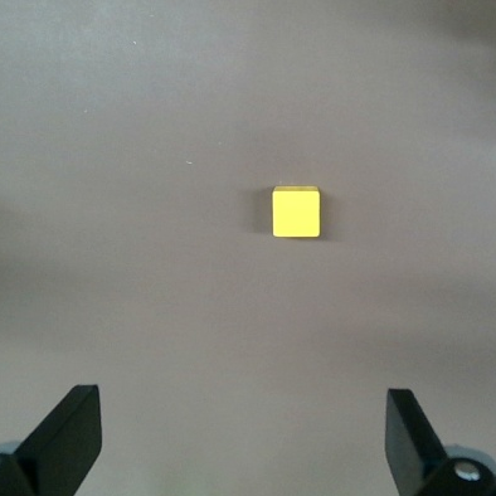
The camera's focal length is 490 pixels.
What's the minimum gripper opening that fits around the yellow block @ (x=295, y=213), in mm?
51 mm
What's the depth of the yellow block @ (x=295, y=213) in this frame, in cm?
52.3 cm
